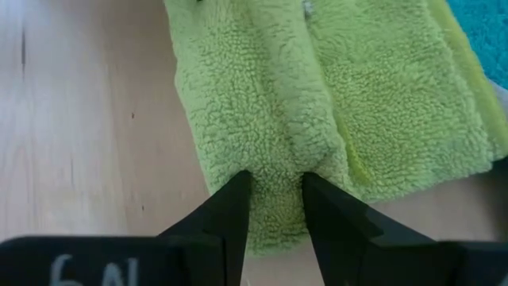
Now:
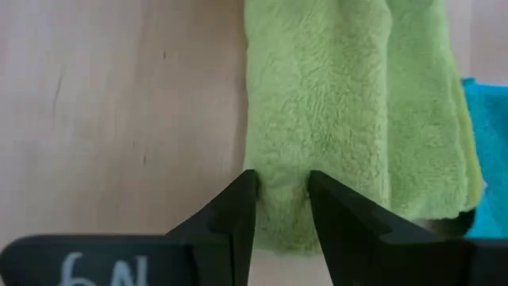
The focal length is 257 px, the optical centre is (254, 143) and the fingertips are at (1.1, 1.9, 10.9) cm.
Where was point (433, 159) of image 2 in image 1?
[428, 104]
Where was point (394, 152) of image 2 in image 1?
[379, 110]
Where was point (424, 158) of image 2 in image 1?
[416, 107]
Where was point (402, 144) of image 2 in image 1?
[385, 97]
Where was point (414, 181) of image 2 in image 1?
[410, 139]
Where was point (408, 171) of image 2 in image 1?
[400, 129]
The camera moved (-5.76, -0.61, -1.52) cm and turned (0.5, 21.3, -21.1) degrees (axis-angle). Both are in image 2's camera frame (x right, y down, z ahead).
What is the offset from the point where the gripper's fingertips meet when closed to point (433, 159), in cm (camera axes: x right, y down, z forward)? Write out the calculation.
In image 1: (428, 104)
Lens distortion: small
Corrected for the turn = (428, 104) rotated by (-0.5, -21.3, 21.1) degrees = (315, 151)
Disparity in x = 315 - 433 = -118 px
Pixels from centre = 315 - 254 = 61 px
Depth = (focal length · move right - pixels from centre · move ahead) / disparity = (257 · (-5.76) - 61 · (-1.52)) / (-118) = (-1480.32 - (-92.72)) / (-118) = -1387.6 / (-118) = 11.8 cm
Right of the camera = (x - centre x) · depth / focal length = (433 - 254) · 11.8 / 257 = 8.2 cm
Down from the camera = (y - centre y) · depth / focal length = (159 - 143) · 11.8 / 257 = 0.7 cm
Offset = (right, down, depth) - fingertips = (8.2, 0.7, 11.8) - (1.1, 1.9, 10.9) = (7.1, -1.2, 0.9) cm
Between the fingers? no
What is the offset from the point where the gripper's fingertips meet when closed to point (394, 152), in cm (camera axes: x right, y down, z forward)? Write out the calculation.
In image 1: (379, 110)
Lens distortion: small
Corrected for the turn = (379, 110) rotated by (-0.5, -21.3, 21.1) degrees = (279, 141)
Disparity in x = 279 - 394 = -115 px
Pixels from centre = 279 - 254 = 25 px
Depth = (focal length · move right - pixels from centre · move ahead) / disparity = (257 · (-5.76) - 25 · (-1.52)) / (-115) = (-1480.32 - (-38)) / (-115) = -1442.32 / (-115) = 12.5 cm
Right of the camera = (x - centre x) · depth / focal length = (394 - 254) · 12.5 / 257 = 6.8 cm
Down from the camera = (y - centre y) · depth / focal length = (152 - 143) · 12.5 / 257 = 0.4 cm
Offset = (right, down, depth) - fingertips = (6.8, 0.4, 12.5) - (1.1, 1.9, 10.9) = (5.7, -1.5, 1.6) cm
Between the fingers? no
